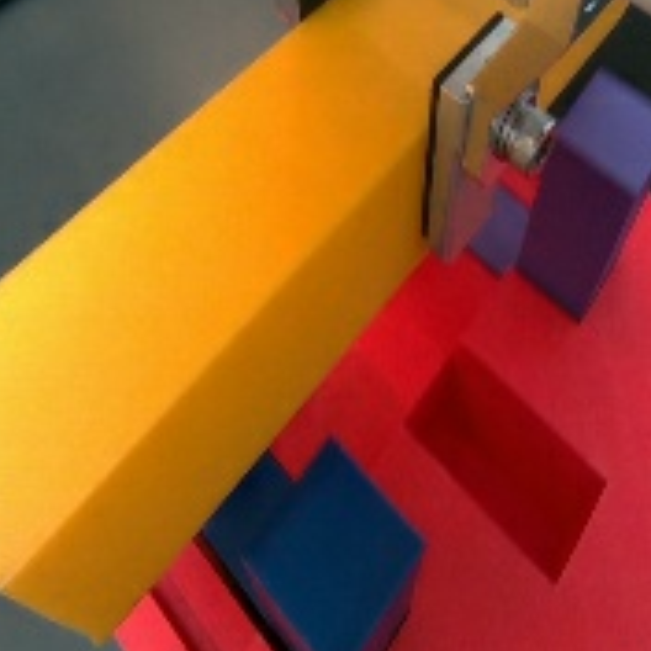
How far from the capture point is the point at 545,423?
0.653 feet

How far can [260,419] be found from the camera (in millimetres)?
114

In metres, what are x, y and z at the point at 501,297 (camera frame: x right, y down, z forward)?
(0.068, -0.008, 0.219)

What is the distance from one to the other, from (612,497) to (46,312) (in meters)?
0.172

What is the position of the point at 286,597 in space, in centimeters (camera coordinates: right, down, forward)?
(-0.8, 4.4, 12.9)

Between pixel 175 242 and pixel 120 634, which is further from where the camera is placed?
pixel 120 634

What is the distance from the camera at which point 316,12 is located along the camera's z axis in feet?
0.417

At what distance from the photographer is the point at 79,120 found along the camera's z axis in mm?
343

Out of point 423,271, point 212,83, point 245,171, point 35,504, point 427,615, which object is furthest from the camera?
point 212,83

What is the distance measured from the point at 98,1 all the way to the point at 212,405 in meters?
0.363

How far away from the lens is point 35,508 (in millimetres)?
84

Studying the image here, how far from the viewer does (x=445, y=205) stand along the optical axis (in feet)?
0.384

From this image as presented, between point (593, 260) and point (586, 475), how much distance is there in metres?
0.056

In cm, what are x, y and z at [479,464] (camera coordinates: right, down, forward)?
(6.5, 4.3, 24.1)

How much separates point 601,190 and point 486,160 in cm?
8.5

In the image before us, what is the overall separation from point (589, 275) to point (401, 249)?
0.339ft

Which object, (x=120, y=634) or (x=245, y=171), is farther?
(x=120, y=634)

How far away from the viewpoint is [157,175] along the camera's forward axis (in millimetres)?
109

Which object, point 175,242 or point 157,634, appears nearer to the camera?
point 175,242

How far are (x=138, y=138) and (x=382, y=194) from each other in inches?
10.36

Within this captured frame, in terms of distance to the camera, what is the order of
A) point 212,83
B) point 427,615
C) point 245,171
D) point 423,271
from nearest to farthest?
point 245,171, point 427,615, point 423,271, point 212,83

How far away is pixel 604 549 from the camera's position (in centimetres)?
18.1

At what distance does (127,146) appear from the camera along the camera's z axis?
33.3 centimetres
